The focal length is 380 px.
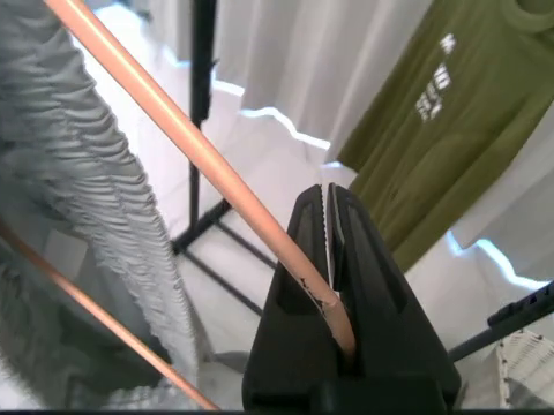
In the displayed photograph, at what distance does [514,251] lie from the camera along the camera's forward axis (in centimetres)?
127.8

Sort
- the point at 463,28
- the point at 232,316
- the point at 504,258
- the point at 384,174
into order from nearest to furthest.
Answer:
the point at 463,28
the point at 384,174
the point at 232,316
the point at 504,258

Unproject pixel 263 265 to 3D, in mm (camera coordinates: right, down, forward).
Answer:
(-40, 182, 1166)

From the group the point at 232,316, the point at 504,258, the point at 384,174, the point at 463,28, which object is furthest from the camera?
the point at 504,258

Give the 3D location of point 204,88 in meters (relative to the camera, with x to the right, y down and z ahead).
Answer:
(-0.144, -0.240, 0.752)

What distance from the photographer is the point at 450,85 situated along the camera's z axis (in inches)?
16.44

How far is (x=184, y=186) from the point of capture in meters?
1.29

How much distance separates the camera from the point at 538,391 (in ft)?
2.41

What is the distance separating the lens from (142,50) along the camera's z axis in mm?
1692

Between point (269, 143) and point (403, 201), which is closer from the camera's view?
point (403, 201)

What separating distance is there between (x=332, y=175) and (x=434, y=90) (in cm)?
99.4

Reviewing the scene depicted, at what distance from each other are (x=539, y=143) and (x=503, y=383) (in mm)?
709

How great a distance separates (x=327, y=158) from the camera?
1490 mm

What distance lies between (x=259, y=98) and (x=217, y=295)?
2.809 ft

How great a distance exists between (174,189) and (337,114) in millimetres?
655

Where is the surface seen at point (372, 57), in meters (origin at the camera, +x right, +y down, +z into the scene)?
(0.301, -0.475, 1.156)

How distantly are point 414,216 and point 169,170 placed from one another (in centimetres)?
106.4

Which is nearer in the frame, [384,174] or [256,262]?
[384,174]

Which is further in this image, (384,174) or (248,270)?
(248,270)

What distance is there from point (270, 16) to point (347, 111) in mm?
428

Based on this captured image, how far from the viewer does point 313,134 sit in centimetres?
153.2

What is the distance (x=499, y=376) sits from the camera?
606mm

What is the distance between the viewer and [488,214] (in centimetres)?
122.0
